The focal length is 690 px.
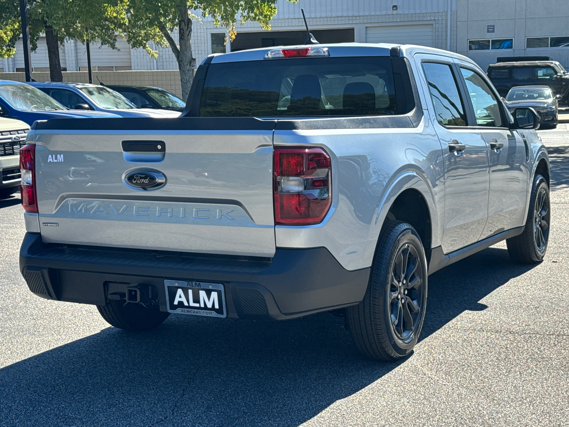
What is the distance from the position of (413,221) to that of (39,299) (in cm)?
302

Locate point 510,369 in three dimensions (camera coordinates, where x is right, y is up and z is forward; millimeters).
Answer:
(1248, -865, 3836)

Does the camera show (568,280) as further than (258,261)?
Yes

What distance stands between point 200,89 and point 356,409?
2730 mm

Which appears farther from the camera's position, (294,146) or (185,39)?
(185,39)

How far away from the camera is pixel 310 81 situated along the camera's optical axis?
4746 millimetres

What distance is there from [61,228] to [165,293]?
2.48ft

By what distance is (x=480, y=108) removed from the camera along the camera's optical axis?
5.42 m

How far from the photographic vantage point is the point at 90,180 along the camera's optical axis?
12.0 feet

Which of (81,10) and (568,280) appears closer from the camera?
(568,280)

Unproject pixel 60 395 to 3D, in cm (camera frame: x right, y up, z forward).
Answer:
(-116, -95, 360)

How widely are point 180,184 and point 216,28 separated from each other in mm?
32710

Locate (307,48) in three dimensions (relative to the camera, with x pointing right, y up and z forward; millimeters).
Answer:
(154, 1122, 4730)

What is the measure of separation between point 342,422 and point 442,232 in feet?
5.63

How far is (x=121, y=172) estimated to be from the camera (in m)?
3.57

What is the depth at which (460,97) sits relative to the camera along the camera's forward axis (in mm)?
5102

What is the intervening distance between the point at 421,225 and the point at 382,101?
843 millimetres

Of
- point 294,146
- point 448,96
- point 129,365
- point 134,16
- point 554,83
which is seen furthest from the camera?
point 554,83

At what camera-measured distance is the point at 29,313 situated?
201 inches

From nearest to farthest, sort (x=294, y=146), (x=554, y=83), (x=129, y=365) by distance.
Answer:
(x=294, y=146) < (x=129, y=365) < (x=554, y=83)

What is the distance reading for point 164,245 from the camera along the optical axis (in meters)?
3.54

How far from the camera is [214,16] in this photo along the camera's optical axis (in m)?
20.5

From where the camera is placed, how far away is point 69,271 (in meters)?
3.70
